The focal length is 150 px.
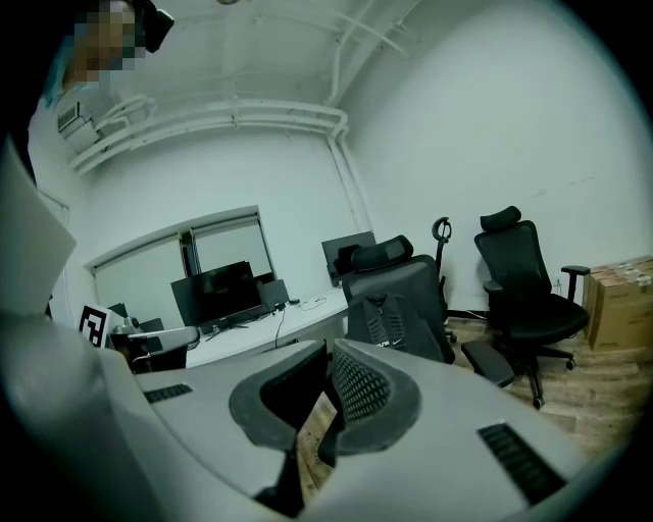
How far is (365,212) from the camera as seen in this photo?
2069 mm

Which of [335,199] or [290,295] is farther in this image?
[335,199]

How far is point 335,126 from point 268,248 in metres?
1.979

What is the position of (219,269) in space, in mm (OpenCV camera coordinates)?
(-833, 55, 1036)

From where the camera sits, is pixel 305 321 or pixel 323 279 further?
pixel 323 279

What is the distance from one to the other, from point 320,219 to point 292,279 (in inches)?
30.44

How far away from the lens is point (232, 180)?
1399 millimetres

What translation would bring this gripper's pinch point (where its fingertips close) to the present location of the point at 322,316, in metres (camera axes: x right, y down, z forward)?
(-0.030, 0.262, 0.765)

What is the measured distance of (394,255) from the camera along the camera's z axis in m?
0.886

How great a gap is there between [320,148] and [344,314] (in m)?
2.283

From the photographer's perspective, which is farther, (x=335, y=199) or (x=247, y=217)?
(x=335, y=199)

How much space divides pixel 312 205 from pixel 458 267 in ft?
5.844

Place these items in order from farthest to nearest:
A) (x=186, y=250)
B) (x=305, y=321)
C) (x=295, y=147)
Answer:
(x=295, y=147) → (x=186, y=250) → (x=305, y=321)

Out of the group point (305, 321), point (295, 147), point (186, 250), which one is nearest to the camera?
point (305, 321)

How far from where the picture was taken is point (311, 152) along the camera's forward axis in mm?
1898

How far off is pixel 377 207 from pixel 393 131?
1.028 metres

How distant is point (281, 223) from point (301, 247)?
33.1 centimetres

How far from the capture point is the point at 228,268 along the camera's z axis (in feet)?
3.484

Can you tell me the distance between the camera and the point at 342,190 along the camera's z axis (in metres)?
2.003

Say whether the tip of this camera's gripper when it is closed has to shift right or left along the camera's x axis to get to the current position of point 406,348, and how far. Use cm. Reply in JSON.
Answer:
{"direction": "right", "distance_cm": 31.4}

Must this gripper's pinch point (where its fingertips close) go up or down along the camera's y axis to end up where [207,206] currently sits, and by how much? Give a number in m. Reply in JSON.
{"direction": "up", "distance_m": 0.616}

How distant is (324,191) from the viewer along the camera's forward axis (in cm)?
187.8

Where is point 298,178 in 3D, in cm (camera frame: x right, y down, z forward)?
(-37.8, -102.5, 174.3)

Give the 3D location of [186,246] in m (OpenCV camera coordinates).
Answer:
(-1.514, -0.173, 1.291)

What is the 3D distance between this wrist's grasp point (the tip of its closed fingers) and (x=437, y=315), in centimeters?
78.6

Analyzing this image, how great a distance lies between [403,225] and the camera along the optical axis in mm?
1801

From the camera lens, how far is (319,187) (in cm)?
185.1
